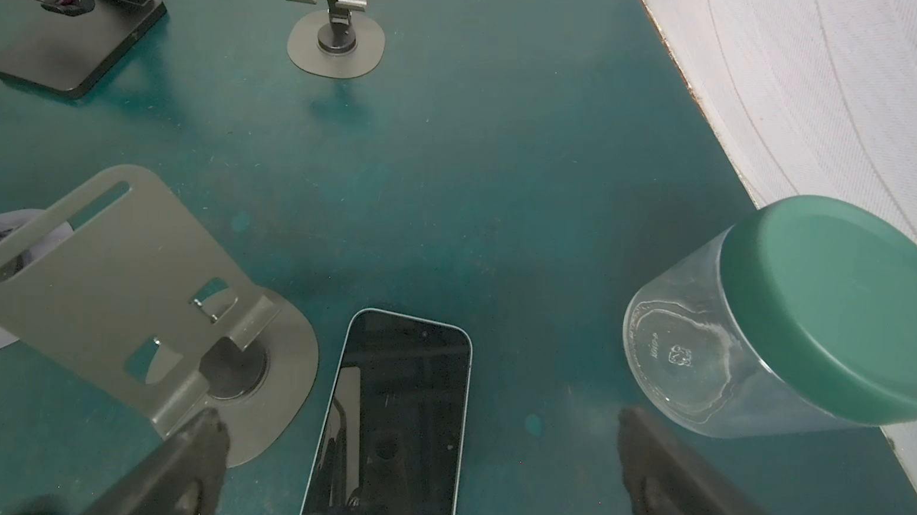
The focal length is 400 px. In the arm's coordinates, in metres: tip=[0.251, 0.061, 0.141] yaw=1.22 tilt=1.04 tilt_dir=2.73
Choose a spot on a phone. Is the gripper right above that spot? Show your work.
Phone: at (377, 505)
Where the gripper would land: (392, 455)
Gap right in the image ≈ -0.007 m
Gap up in the image ≈ -0.019 m
Image right, in the arm's axes = (cos(yaw), sin(yaw)) = (cos(1.22), sin(1.22)) = (0.344, 0.939)
Image up, in the arm's axes = (-sin(yaw), cos(yaw)) = (-0.939, 0.344)
Move = gap right × image right + gap up × image up = -0.007 × (0.344, 0.939) + (-0.019) × (-0.939, 0.344) = (0.015, -0.013) m
New position = tip + move = (0.251, 0.061) + (0.015, -0.013) = (0.266, 0.048) m
Length of the move = √(0.015² + (-0.013)²) = 0.01985 m
Lined up (within 0.02 m)? 0.01985 < 0.02, so yes
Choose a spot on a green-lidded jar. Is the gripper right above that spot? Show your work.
Green-lidded jar: at (806, 326)
Where the gripper would land: (392, 455)
Gap right in the image ≈ 0.143 m
Gap up in the image ≈ 0.032 m
Image right, in the arm's axes = (cos(yaw), sin(yaw)) = (cos(1.22), sin(1.22)) = (0.344, 0.939)
Image up, in the arm's axes = (-sin(yaw), cos(yaw)) = (-0.939, 0.344)
Move = gap right × image right + gap up × image up = 0.143 × (0.344, 0.939) + 0.032 × (-0.939, 0.344) = (0.019, 0.145) m
New position = tip + move = (0.251, 0.061) + (0.019, 0.145) = (0.270, 0.206) m
Length of the move = √(0.019² + 0.145²) = 0.146 m
Lined up (within 0.02 m)? 0.146 ≥ 0.02, so no
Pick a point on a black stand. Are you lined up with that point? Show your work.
Black stand: at (79, 39)
Where the gripper would land: (392, 455)
Gap right in the image ≈ -0.255 m
Gap up in the image ≈ 0.266 m
Image right, in the arm's axes = (cos(yaw), sin(yaw)) = (cos(1.22), sin(1.22)) = (0.344, 0.939)
Image up, in the arm's axes = (-sin(yaw), cos(yaw)) = (-0.939, 0.344)
Move = gap right × image right + gap up × image up = -0.255 × (0.344, 0.939) + 0.266 × (-0.939, 0.344) = (-0.337, -0.148) m
New position = tip + move = (0.251, 0.061) + (-0.337, -0.148) = (-0.086, -0.087) m
Length of the move = √((-0.337)² + (-0.148)²) = 0.368 m
Lined up (within 0.02 m)? 0.368 ≥ 0.02, so no
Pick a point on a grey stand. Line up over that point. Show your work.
Grey stand: at (334, 46)
Where the gripper would land: (392, 455)
Gap right in the image ≈ -0.058 m
Gap up in the image ≈ 0.287 m
Image right, in the arm's axes = (cos(yaw), sin(yaw)) = (cos(1.22), sin(1.22)) = (0.344, 0.939)
Image up, in the arm's axes = (-sin(yaw), cos(yaw)) = (-0.939, 0.344)
Move = gap right × image right + gap up × image up = -0.058 × (0.344, 0.939) + 0.287 × (-0.939, 0.344) = (-0.289, 0.044) m
New position = tip + move = (0.251, 0.061) + (-0.289, 0.044) = (-0.038, 0.105) m
Length of the move = √((-0.289)² + 0.044²) = 0.292 m
Already lined up (within 0.02 m)? 0.292 ≥ 0.02, so no
